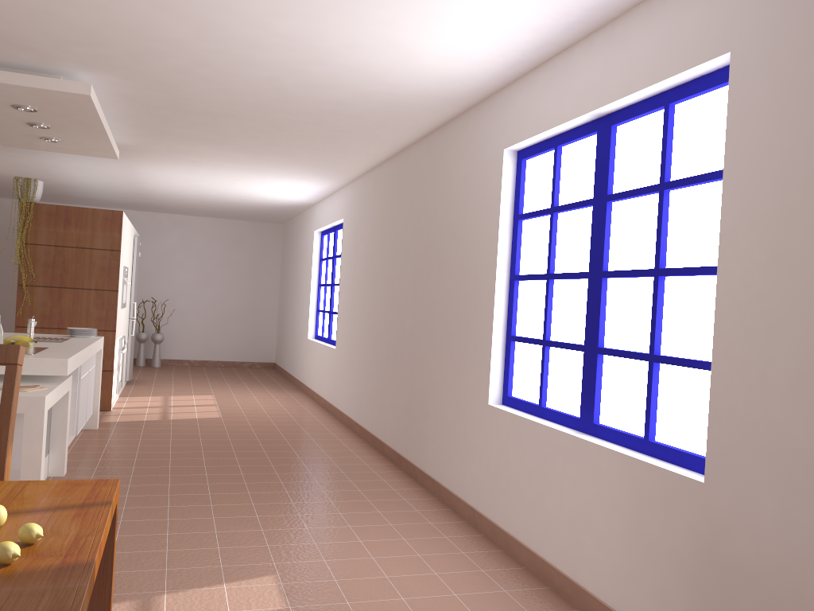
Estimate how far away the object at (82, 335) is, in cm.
597.9
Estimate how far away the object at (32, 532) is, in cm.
135.0
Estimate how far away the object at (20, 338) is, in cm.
482.4
